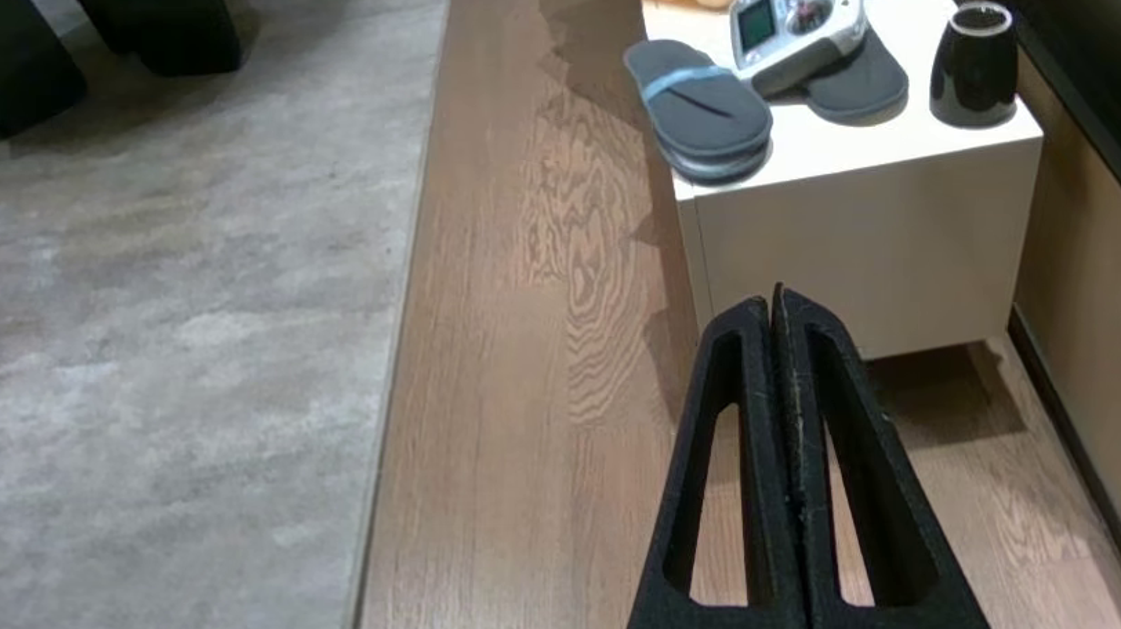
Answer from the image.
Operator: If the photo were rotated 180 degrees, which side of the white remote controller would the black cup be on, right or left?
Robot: left
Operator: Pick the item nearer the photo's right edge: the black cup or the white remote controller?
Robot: the black cup
